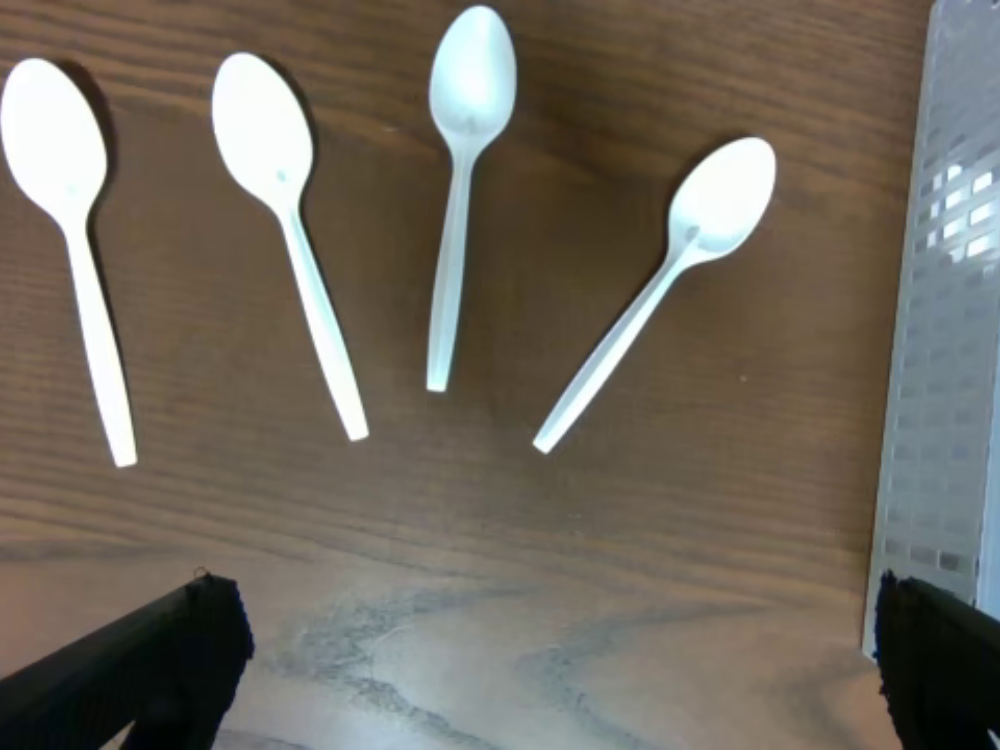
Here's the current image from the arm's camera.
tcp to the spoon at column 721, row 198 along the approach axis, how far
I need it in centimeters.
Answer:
23.8cm forward.
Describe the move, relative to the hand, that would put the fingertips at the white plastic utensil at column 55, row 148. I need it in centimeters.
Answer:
20.7cm left, 3.5cm up and 22.1cm forward from the fingertips.
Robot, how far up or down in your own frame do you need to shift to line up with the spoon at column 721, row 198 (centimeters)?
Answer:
I'd say 1.0cm up.
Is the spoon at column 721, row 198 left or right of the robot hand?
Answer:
From what I can see, right.
